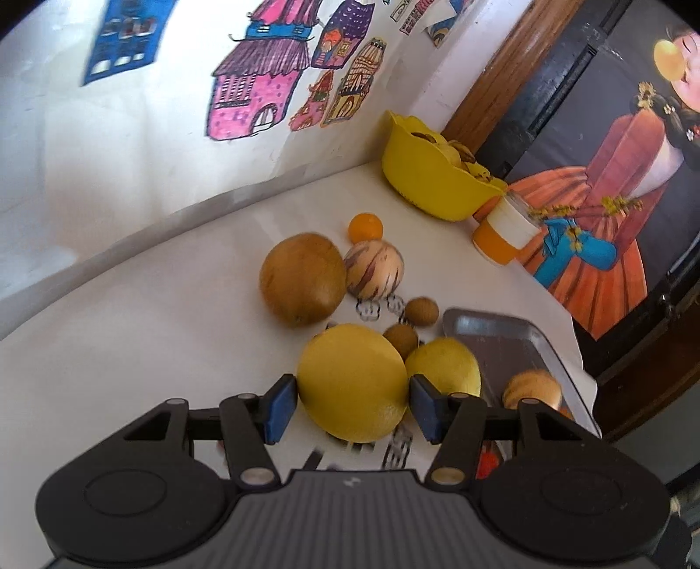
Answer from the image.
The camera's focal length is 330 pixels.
1. Is point (x=497, y=238) nearer to the camera than the yellow lemon-like fruit @ (x=353, y=383), or the other way round? Reply in plain English.
Of the yellow lemon-like fruit @ (x=353, y=383) and point (x=497, y=238), the lower depth value goes to the yellow lemon-like fruit @ (x=353, y=383).
2. Point (x=582, y=321) or point (x=281, y=327), farther from camera? Reply in plain English.
Comparing point (x=582, y=321) with point (x=281, y=327), the object at greater depth is point (x=582, y=321).
3. How far back from the lens is point (x=576, y=180)? Use m. A rough figure will do. Reply in plain English.
The depth of point (x=576, y=180) is 0.64 m.
4. What distance separates point (x=366, y=356) from the camera? Use m. A rough figure will do. Reply in plain English.
Point (x=366, y=356) sits 0.13 m from the camera.
5. What depth would a depth sensor at the camera report for point (x=517, y=150)? Use m. A rough figure will do. Reply in plain English.
Point (x=517, y=150) sits 0.66 m from the camera.
